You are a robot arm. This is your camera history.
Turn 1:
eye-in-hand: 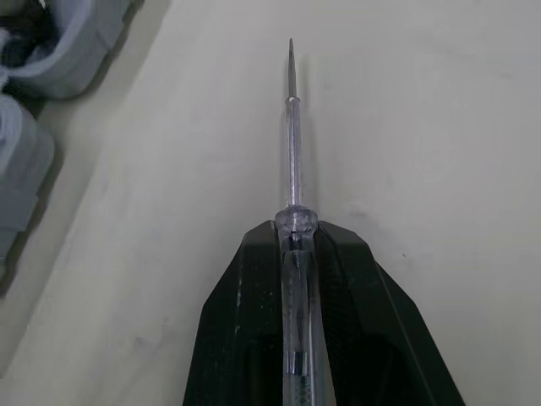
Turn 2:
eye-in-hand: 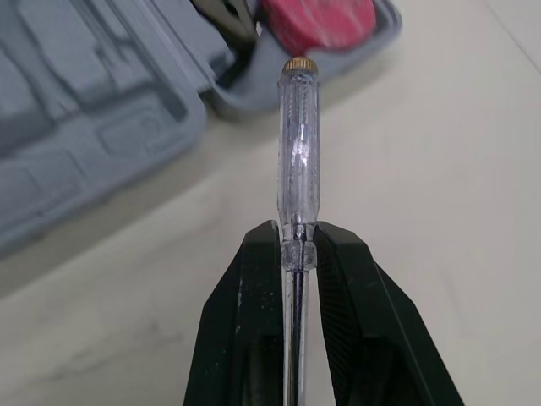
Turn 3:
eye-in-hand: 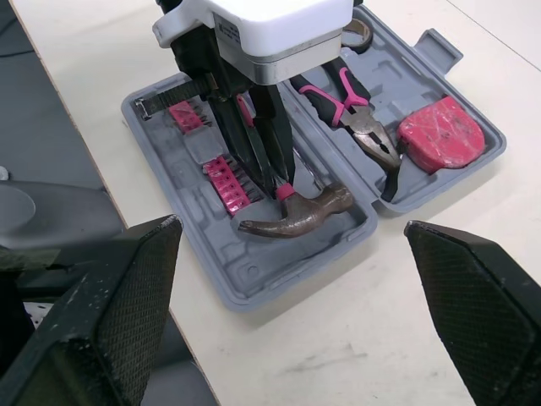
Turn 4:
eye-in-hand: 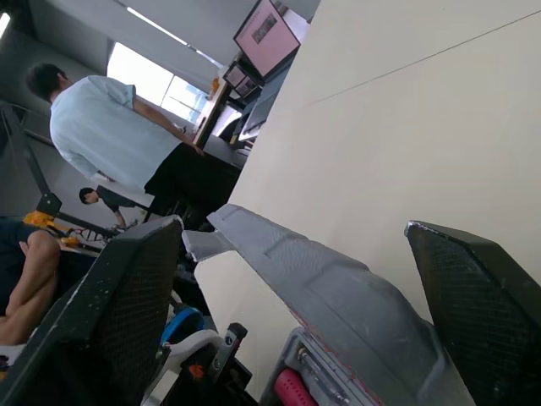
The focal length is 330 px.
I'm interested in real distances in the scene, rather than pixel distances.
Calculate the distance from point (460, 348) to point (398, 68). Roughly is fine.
323 mm.

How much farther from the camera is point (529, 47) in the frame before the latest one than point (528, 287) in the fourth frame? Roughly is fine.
256 mm.

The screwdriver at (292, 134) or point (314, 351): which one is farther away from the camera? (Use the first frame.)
The screwdriver at (292, 134).

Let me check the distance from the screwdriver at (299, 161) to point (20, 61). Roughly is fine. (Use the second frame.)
116 mm.

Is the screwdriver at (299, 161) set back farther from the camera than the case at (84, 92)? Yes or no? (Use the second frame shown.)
No.

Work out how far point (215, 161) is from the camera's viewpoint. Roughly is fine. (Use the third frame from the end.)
148 mm.

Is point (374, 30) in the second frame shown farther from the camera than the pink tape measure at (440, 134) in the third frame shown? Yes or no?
No.

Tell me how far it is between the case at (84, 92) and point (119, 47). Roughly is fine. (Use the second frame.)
25 mm.

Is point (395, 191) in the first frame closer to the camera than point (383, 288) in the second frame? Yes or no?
No.

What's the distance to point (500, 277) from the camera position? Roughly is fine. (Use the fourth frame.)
62 mm.

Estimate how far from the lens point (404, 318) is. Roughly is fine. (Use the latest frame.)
81 mm.

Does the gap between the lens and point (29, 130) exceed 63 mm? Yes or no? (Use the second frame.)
Yes.

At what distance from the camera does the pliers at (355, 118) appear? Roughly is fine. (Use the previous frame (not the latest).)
265 mm.

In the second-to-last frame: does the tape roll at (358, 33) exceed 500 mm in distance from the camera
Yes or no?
No.

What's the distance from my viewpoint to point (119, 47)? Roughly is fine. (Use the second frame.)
137 mm.

